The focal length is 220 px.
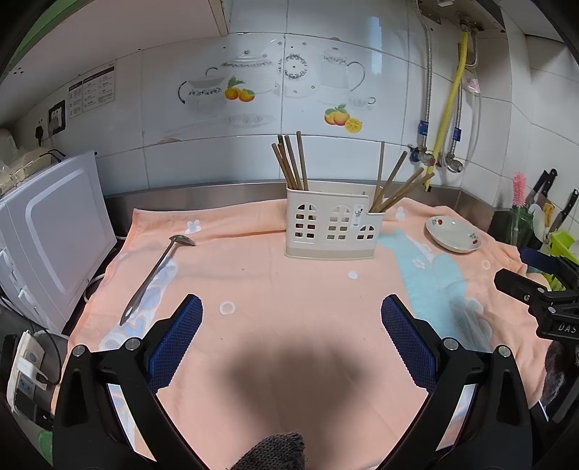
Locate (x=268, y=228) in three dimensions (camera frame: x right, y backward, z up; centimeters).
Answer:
(-5.4, -51.6, 1.2)

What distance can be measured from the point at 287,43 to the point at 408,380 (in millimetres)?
649

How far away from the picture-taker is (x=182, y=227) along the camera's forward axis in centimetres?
49.6

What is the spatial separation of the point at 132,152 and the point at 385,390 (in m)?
0.669

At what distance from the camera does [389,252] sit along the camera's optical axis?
48.1 centimetres

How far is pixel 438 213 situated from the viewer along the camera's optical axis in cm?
59.2

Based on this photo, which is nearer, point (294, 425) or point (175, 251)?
point (294, 425)

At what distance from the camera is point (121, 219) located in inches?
18.01

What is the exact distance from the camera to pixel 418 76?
16.66 inches

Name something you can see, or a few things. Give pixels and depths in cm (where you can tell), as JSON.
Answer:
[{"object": "small white dish", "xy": [454, 235], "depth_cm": 53.7}, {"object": "cream plastic utensil holder", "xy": [331, 228], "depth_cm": 41.6}, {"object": "pink brush", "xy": [519, 203]}, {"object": "long metal ladle", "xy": [143, 285], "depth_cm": 32.8}, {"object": "peach towel", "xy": [290, 289], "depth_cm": 37.2}, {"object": "white microwave", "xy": [54, 231]}]

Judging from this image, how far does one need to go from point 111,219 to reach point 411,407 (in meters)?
0.727

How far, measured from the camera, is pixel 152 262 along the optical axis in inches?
14.83

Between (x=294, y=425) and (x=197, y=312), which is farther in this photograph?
(x=294, y=425)

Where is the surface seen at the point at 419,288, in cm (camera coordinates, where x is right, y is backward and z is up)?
(25.0, -37.5, -10.7)

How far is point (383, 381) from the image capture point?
22.4 centimetres

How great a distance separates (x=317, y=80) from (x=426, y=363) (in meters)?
0.529

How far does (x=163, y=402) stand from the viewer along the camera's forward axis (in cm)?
17.6

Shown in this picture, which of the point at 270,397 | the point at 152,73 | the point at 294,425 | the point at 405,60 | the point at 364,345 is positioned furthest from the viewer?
the point at 405,60
